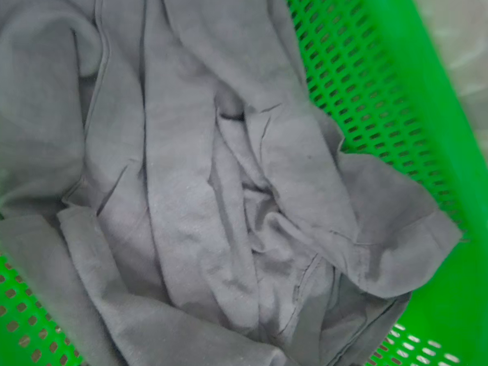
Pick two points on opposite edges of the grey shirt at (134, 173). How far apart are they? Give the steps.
Actual span ≈ 20.9 cm
Edge pixels: (11, 266), (299, 50)
Apparent span = √((299 - 11)² + (266 - 50)²) = 360 px
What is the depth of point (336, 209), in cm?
20.0
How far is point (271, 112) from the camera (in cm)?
17.8
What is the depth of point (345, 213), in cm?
20.3
